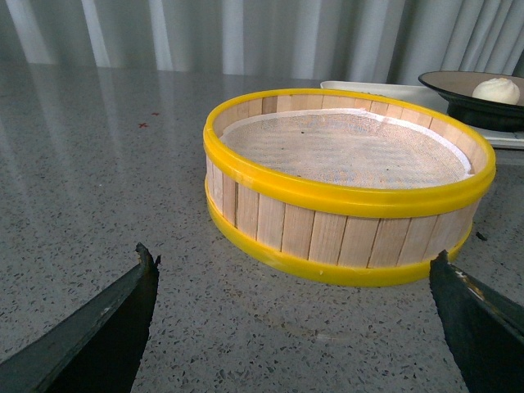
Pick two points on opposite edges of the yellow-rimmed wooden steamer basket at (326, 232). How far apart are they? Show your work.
Actual size ≈ 17.6 cm
Edges: (207, 169), (477, 206)
Apparent size = √((477 - 207)² + (206 - 169)²) = 273 px
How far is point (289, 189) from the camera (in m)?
0.179
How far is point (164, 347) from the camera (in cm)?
16.2
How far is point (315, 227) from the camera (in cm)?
18.5
